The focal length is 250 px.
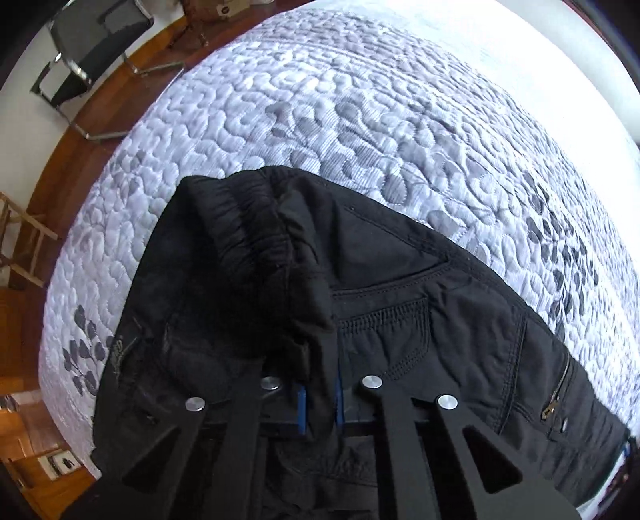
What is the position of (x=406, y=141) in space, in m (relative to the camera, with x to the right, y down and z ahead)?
(0.076, -0.115, 0.185)

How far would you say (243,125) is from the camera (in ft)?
0.567

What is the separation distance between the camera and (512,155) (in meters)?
0.195

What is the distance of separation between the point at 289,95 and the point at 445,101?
17.0 cm

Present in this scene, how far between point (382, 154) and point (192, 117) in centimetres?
17.6

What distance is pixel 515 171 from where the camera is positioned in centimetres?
19.4

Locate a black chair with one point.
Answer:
(92, 44)

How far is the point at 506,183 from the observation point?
192 millimetres

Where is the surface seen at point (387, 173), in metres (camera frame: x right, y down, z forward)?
(0.054, -0.079, 0.180)

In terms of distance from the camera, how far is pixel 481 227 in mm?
175

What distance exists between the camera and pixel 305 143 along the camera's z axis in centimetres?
18.3

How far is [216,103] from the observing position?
6.77 inches

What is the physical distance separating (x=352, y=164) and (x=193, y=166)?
0.127 meters

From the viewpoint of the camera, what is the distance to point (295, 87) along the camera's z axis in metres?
0.193

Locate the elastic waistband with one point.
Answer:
(240, 224)

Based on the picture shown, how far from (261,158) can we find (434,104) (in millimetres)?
188
